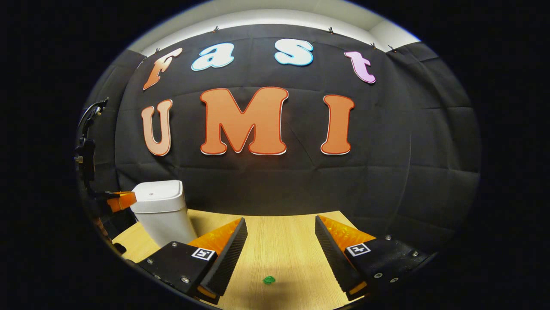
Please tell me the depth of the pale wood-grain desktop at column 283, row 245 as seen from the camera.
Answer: Roughly 40.0 cm from the viewpoint.
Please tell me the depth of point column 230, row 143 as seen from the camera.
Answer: Roughly 52.8 cm from the viewpoint.
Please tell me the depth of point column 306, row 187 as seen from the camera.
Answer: Roughly 59.6 cm from the viewpoint.
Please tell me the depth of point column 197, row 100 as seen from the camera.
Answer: Roughly 48.0 cm from the viewpoint.
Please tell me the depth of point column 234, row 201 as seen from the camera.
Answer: Roughly 58.5 cm from the viewpoint.
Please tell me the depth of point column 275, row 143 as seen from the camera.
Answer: Roughly 54.5 cm from the viewpoint.
